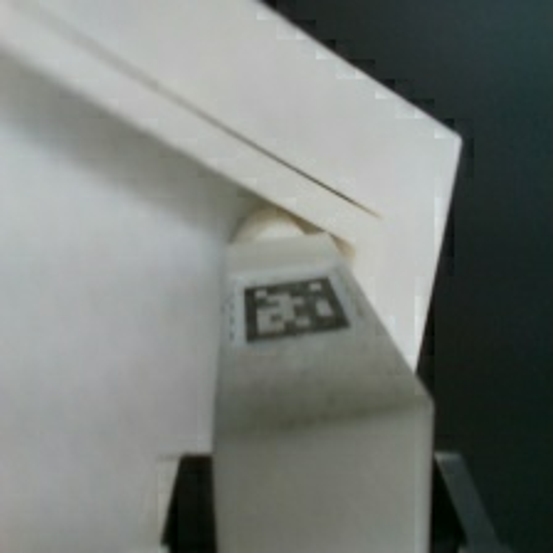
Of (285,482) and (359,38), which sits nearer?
(285,482)

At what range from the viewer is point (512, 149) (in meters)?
0.150

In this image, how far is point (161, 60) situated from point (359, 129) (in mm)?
54

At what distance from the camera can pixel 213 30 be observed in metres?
0.101

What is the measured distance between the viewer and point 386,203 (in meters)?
0.114

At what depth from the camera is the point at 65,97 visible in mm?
121

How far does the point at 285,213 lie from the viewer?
119mm

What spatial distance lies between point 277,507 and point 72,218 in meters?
0.096

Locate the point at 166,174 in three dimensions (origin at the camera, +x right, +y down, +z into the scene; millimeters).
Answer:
(-37, -18, 128)

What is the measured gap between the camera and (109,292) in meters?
0.130

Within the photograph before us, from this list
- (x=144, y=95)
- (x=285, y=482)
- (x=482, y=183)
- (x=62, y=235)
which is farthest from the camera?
(x=482, y=183)

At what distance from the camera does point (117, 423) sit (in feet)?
0.446

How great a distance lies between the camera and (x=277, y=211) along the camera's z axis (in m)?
0.119

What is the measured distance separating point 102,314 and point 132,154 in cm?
3.2

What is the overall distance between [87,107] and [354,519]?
0.106 m

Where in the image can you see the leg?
[302,371]

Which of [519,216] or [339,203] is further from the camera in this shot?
[519,216]

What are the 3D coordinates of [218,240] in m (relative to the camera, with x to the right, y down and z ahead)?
(-0.021, -0.006, 0.133)
